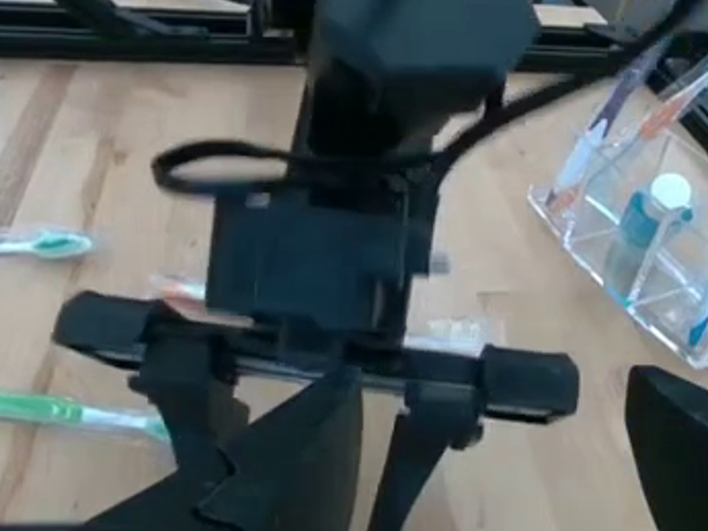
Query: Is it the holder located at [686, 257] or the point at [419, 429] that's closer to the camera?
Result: The point at [419, 429].
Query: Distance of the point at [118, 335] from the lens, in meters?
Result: 0.23 m.
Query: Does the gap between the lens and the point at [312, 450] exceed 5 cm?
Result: Yes.
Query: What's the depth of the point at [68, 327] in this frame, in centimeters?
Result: 24 cm.
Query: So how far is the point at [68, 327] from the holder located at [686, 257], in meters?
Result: 0.33 m.
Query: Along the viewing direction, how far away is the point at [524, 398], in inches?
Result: 8 in.
